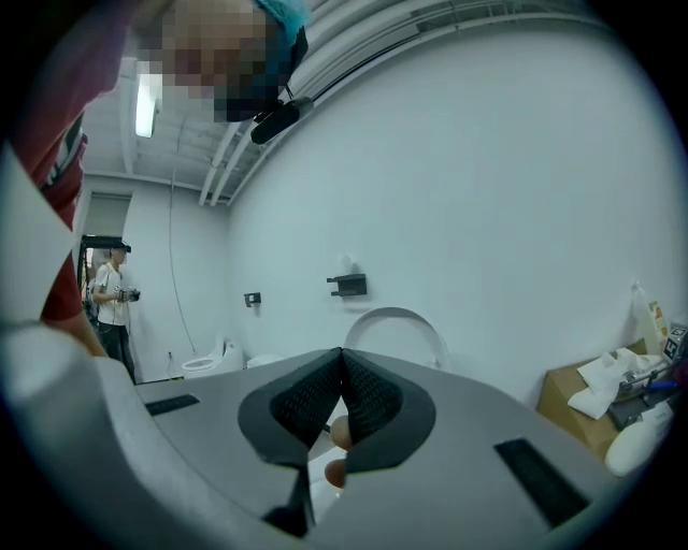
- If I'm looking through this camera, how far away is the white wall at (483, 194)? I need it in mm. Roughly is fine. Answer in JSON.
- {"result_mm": 436}
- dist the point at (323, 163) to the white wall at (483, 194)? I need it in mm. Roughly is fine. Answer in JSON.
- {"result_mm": 876}
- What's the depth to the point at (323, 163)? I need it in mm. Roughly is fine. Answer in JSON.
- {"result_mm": 904}
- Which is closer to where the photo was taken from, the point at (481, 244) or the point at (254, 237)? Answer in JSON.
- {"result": "point at (481, 244)"}
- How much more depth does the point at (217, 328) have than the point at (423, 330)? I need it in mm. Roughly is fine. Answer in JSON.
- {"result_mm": 1192}
